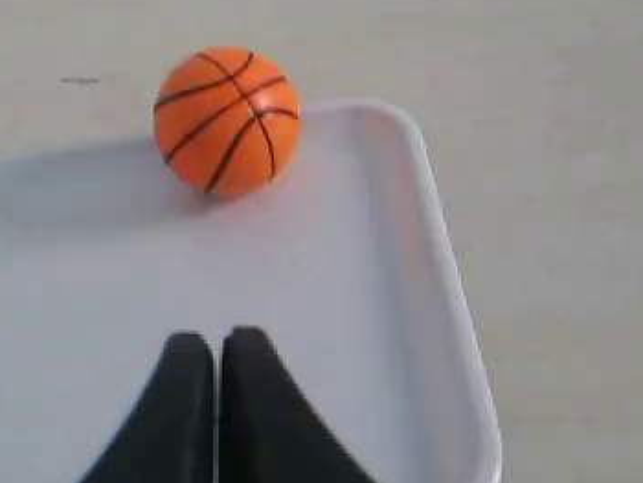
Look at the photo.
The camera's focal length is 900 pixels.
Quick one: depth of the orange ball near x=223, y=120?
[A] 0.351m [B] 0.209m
[A]
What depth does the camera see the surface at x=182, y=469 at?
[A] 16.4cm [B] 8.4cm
[B]
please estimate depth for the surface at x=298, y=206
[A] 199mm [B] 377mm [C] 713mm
[B]
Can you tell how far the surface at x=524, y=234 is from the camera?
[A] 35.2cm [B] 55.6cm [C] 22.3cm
[A]
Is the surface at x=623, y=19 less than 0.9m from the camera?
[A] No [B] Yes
[B]
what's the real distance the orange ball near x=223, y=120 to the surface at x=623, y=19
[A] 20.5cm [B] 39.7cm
[A]
